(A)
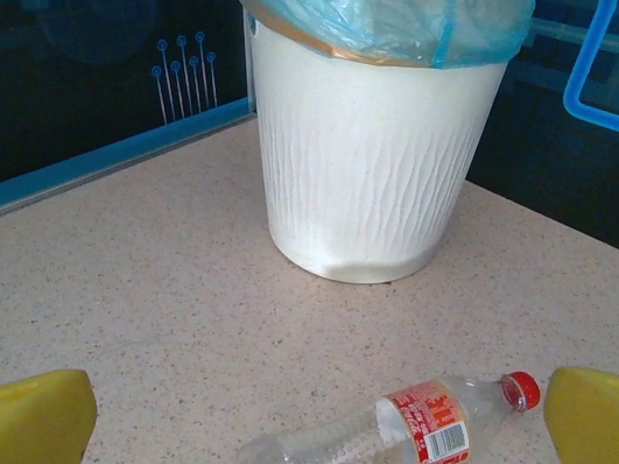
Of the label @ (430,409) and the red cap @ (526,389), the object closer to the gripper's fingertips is the label.
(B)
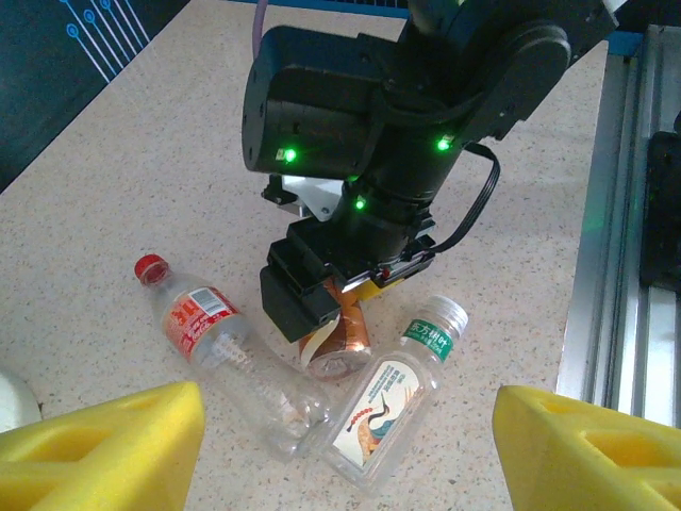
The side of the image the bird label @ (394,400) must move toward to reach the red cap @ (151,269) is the left.
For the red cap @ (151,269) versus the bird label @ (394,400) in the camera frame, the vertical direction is up.
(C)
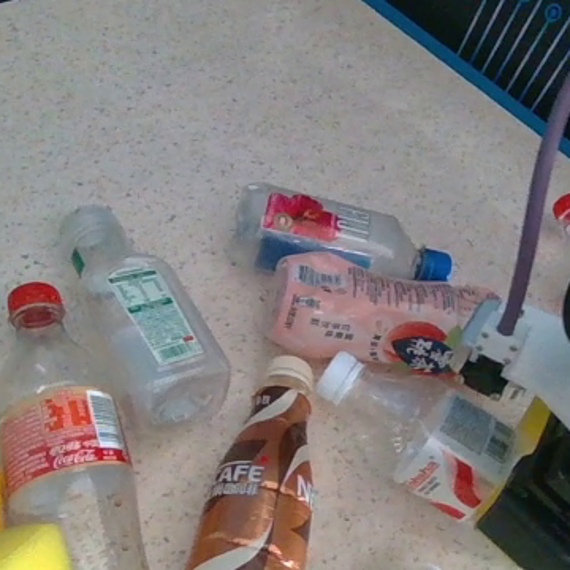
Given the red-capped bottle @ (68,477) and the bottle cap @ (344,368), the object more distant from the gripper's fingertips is the bottle cap.
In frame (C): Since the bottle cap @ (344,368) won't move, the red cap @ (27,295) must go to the right in the image to meet it.
